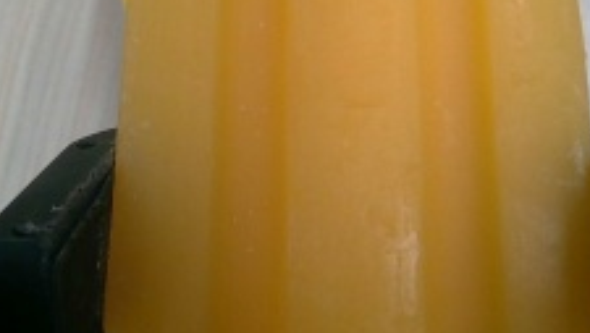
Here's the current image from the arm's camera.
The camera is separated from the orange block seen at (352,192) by 0.075 meters.
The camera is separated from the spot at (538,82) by 0.077 meters.
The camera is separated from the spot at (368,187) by 0.075 meters.
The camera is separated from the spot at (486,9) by 0.078 meters.
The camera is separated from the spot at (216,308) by 0.075 meters.
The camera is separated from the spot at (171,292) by 0.076 meters.
